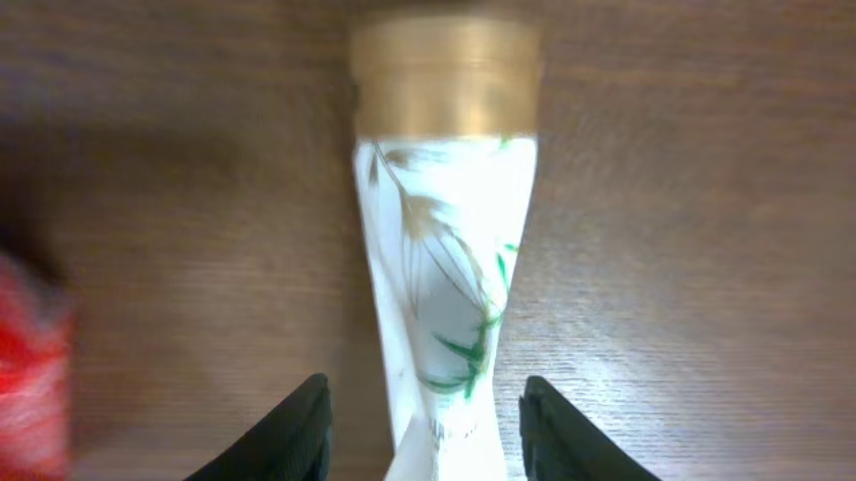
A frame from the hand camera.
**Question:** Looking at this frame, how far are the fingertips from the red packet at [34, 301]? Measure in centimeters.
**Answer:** 13.1 cm

